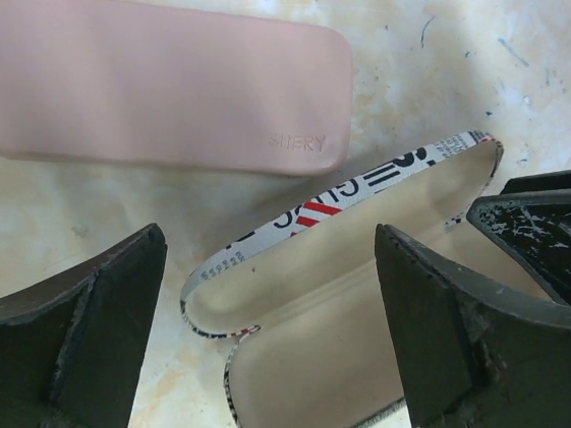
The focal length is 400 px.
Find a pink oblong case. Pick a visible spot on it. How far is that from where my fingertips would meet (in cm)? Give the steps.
Where the fingertips would meet: pixel (270, 235), depth ≈ 14.9 cm
Pink oblong case: pixel (75, 77), depth ≈ 16.3 cm
Ahead = object depth - fingertip depth = 16.3 - 14.9 = 1.4 cm
Right of the fingertips ≈ -8.0 cm
Down from the fingertips ≈ -6.3 cm
Straight-line distance = sqrt(ahead^2 + right^2 + down^2) = sqrt(1.4^2 + (-8.0)^2 + (-6.3)^2) = 10.3 cm
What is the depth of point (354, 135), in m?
0.211
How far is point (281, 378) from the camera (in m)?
0.187
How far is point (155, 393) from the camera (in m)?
0.195
